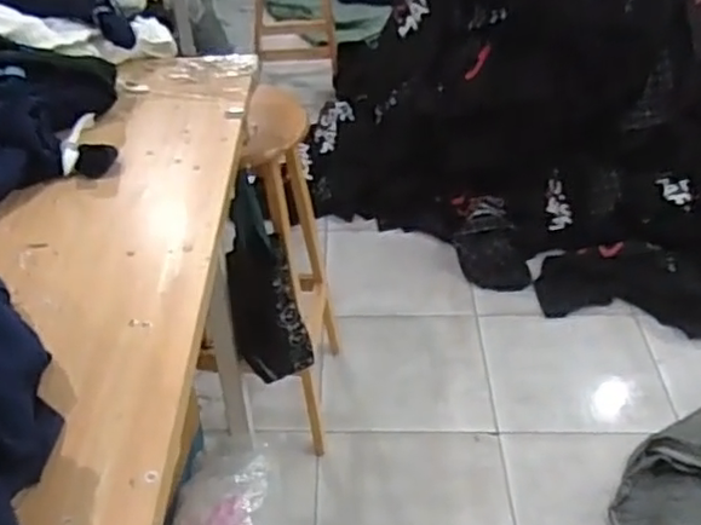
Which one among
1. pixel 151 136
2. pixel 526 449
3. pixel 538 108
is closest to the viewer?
pixel 151 136

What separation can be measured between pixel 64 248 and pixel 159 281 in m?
0.142

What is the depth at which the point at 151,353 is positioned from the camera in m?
0.698

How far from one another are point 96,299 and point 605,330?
4.555ft

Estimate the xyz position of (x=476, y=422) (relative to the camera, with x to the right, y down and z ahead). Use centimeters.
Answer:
(28.3, 36.8, 164.6)

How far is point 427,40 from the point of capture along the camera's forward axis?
2.195 m

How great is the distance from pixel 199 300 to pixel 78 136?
1.116ft

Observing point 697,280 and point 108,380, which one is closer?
point 108,380

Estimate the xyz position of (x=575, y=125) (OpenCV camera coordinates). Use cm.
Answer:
(59.9, -35.2, 210.9)

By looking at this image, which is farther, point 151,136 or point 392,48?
point 392,48

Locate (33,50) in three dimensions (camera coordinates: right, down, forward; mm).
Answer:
(-436, -285, 1028)

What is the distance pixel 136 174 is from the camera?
37.96 inches

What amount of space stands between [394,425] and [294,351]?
507 mm

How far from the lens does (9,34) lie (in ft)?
3.431

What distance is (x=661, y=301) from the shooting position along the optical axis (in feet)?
6.239

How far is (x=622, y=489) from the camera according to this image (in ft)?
4.867

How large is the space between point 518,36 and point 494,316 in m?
0.771

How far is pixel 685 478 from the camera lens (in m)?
1.487

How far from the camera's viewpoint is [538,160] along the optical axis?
216.7 cm

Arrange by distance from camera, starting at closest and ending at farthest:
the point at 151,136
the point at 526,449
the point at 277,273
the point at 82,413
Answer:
the point at 82,413, the point at 151,136, the point at 277,273, the point at 526,449

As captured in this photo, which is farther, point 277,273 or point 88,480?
point 277,273

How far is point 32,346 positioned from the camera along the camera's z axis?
628mm

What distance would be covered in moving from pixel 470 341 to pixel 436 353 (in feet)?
0.335
